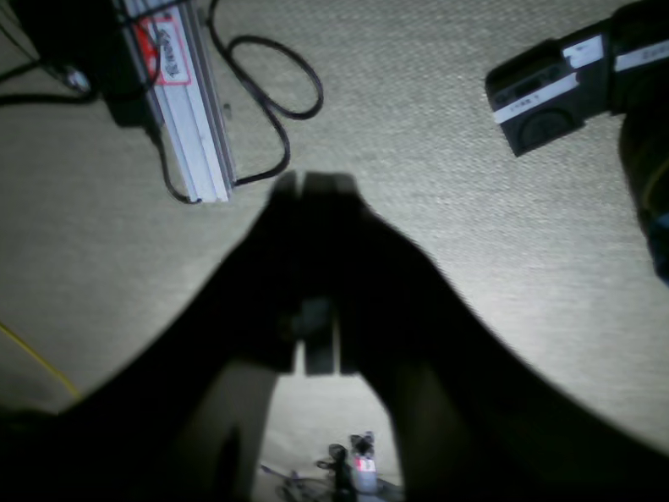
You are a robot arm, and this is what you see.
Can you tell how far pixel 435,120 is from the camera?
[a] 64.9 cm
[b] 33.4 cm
a
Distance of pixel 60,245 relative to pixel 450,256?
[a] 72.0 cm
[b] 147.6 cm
a
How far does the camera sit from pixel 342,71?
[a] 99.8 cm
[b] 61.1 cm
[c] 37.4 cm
b
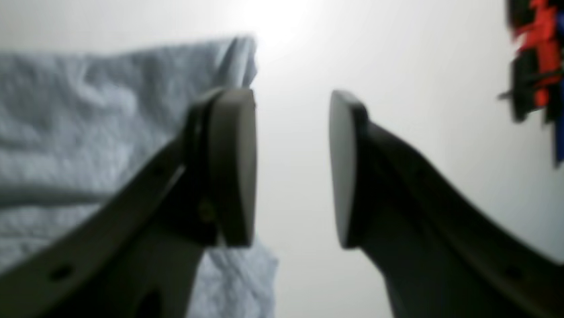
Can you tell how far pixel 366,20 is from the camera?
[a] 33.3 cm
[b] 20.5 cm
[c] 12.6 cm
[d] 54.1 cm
a
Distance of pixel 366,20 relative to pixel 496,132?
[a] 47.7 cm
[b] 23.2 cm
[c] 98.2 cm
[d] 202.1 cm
b
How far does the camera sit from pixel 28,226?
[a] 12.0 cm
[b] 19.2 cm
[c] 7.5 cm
b
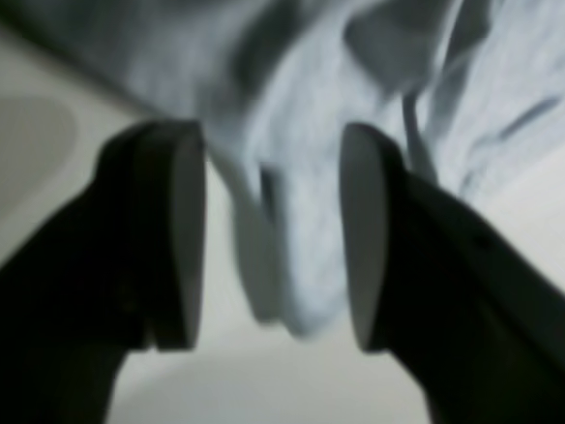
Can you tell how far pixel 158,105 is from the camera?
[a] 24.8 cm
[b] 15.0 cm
b
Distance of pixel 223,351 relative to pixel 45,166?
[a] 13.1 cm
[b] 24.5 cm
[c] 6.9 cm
a
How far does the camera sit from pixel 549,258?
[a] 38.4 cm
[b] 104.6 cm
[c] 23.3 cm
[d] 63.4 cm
a
